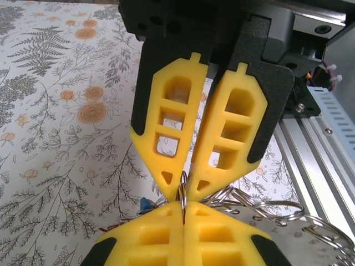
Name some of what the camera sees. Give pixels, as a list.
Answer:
- keys [145, 206]
- flat silver tag [288, 235]
- keyring [183, 191]

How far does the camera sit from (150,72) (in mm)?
84

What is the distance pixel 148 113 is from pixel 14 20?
1.743ft

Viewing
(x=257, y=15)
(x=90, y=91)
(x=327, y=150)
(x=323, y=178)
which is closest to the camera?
(x=257, y=15)

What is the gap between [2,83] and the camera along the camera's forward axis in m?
0.330

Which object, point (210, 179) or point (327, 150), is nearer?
point (210, 179)

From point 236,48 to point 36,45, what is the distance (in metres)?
0.443

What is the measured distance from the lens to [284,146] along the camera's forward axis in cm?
29.3

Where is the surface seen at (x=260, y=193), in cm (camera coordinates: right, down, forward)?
(9.5, 6.9, 25.0)

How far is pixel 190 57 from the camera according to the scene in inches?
3.28

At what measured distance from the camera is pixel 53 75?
1.143 feet

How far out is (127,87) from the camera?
34.1cm

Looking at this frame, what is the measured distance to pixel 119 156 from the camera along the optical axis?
0.267 meters

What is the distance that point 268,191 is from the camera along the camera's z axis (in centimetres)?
25.1

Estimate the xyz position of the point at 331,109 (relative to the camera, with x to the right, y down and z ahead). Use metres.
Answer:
(0.243, -0.038, 0.342)

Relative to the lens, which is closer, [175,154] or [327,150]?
[175,154]

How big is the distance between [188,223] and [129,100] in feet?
0.907

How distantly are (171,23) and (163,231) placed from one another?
7.8cm
